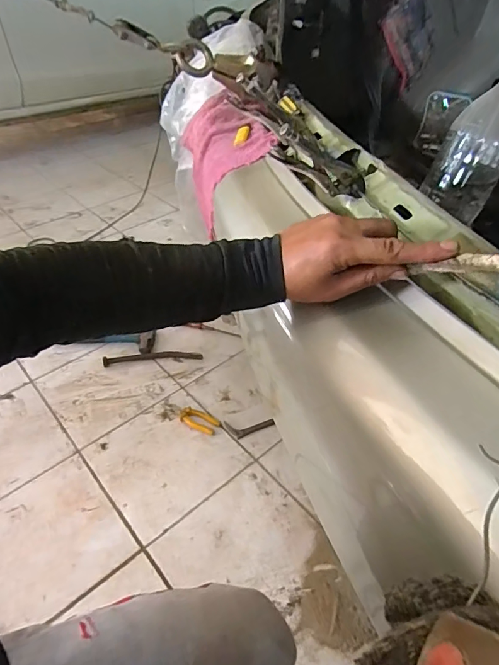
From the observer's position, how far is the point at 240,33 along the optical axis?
1086 mm

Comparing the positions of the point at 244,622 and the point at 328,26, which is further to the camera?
the point at 328,26

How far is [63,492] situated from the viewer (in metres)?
0.994

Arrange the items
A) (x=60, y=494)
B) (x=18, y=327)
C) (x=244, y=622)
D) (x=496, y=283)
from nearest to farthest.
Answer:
1. (x=18, y=327)
2. (x=496, y=283)
3. (x=244, y=622)
4. (x=60, y=494)

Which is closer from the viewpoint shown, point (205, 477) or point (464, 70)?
point (205, 477)

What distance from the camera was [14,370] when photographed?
4.171 ft

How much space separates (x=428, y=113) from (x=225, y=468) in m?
1.075

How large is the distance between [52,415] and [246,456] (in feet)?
1.770

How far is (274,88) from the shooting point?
0.915 meters

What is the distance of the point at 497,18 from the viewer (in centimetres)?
123.1

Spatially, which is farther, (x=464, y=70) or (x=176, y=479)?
(x=464, y=70)

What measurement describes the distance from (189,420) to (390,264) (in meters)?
0.858

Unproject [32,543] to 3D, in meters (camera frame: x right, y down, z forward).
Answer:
(-0.452, 0.440, 0.901)

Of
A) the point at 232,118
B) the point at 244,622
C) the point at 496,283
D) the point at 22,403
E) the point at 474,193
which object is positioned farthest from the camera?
the point at 22,403

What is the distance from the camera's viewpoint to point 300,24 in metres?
1.026

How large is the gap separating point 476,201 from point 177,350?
3.071ft

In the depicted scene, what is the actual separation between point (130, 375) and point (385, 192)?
94.9 centimetres

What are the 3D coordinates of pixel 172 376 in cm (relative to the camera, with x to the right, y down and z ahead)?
(-22.2, 12.7, 125.7)

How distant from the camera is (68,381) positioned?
4.123 feet

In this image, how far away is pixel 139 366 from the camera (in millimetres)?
1297

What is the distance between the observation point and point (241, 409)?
1.161m

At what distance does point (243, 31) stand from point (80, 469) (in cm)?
115.1

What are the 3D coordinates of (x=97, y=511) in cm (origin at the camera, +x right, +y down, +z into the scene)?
(-33.2, 39.3, 94.9)
